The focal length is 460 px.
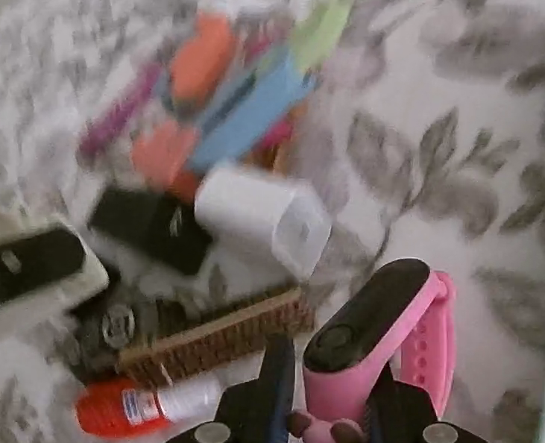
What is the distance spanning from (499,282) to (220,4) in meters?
0.279

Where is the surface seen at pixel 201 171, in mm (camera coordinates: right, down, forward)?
(-31, -22, 200)

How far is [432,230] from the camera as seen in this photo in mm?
179

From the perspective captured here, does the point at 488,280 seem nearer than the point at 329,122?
Yes

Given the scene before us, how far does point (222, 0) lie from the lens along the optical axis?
1.055 ft

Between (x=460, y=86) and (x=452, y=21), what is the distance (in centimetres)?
5.0

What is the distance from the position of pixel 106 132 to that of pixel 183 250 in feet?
0.443

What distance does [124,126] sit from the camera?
30.1 cm

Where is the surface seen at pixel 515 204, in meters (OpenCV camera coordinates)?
(0.098, -0.007, 0.168)

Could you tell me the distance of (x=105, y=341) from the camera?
19.4cm

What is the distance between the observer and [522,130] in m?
0.179

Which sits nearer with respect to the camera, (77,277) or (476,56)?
(77,277)

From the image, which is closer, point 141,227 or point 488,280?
point 488,280

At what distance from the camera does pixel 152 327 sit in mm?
190

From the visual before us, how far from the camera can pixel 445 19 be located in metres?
0.223

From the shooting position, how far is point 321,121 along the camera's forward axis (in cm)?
22.7

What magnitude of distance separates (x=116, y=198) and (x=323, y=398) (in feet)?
0.509
